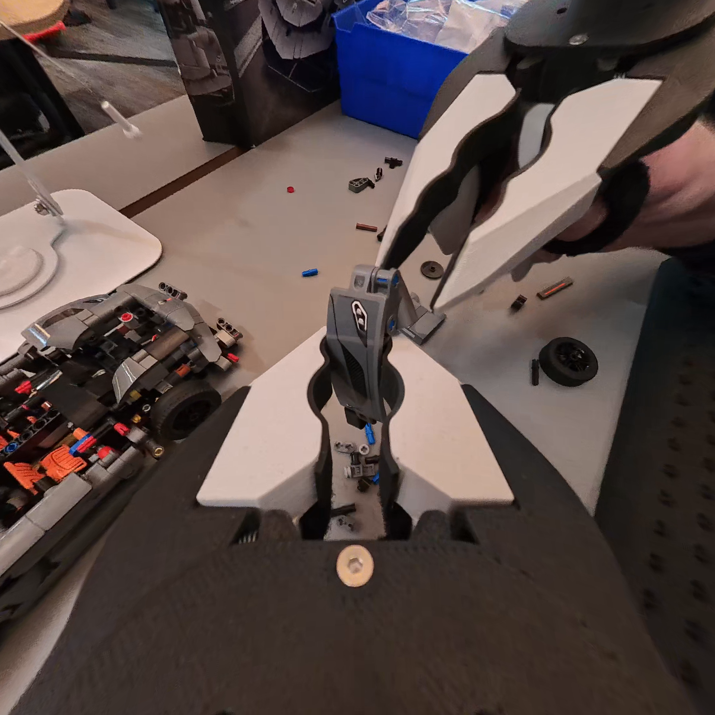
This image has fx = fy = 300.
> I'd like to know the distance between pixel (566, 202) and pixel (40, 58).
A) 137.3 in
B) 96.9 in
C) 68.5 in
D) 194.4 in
A) 137.3 in
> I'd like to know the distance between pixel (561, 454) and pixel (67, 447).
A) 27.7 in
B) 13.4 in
B) 13.4 in
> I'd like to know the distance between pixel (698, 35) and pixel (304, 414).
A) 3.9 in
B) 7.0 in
B) 7.0 in
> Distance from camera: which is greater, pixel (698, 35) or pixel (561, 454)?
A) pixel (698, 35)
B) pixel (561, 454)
B) pixel (561, 454)
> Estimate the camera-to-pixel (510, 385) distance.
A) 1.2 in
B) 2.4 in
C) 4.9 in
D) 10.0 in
D) 10.0 in
